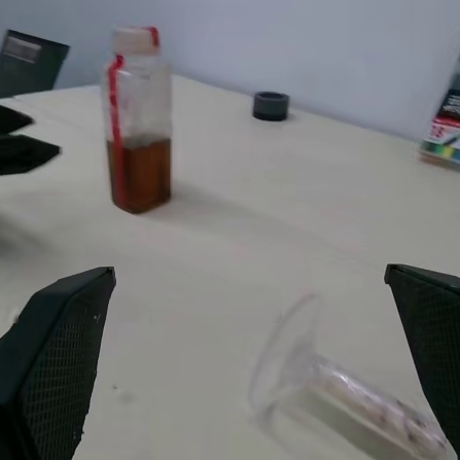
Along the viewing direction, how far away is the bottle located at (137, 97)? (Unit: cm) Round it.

35

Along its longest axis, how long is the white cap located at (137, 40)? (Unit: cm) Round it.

4

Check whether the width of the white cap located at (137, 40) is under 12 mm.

no

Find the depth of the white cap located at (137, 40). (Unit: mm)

345

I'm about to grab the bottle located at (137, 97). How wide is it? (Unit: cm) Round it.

6

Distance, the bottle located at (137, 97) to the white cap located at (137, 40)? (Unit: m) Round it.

0.05

